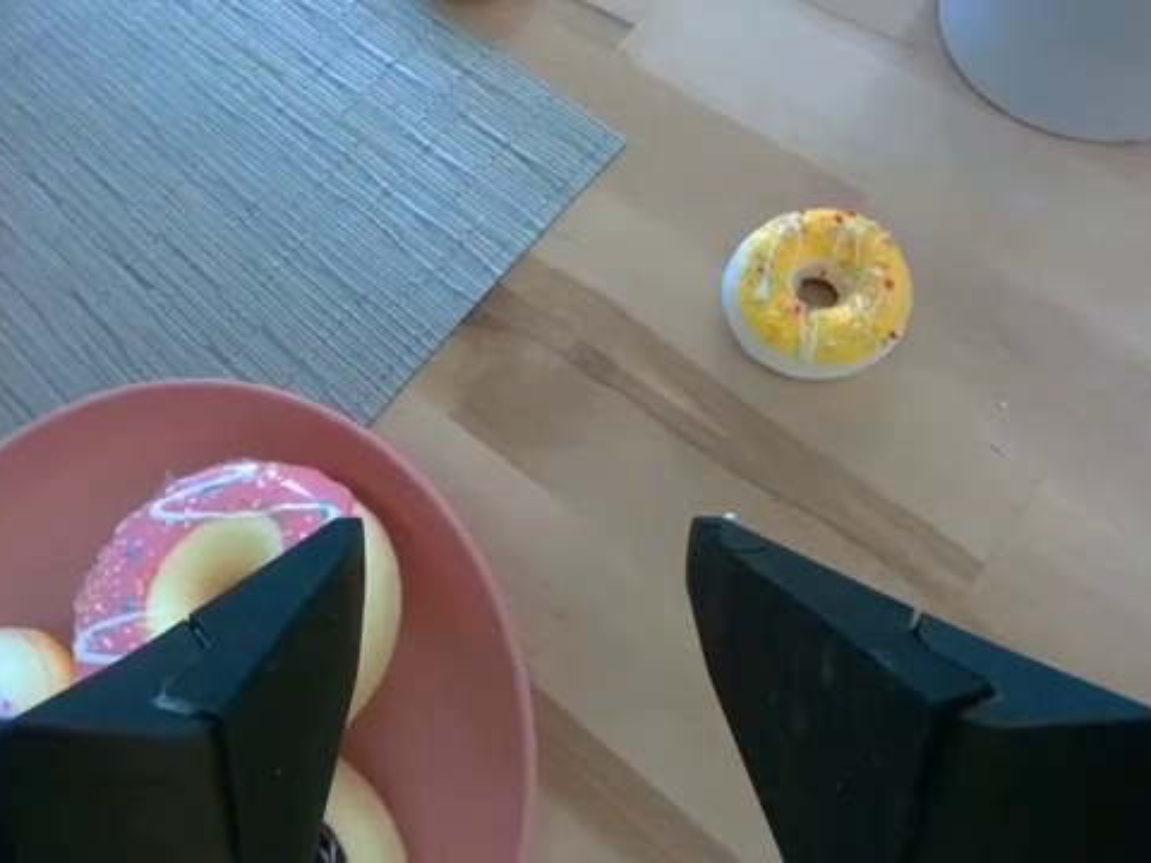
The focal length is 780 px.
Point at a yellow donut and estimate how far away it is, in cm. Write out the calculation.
Location: (816, 279)
Edges: (722, 293), (912, 293)
Size in the image = 912 − 722 = 190 px
Actual size ≈ 4.8 cm
Depth = focal length × actual size / size in the image = 780 × 4.8 / 190 = 19.7 cm
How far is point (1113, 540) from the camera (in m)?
0.200
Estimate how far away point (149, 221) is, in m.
0.275
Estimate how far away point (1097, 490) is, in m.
0.203
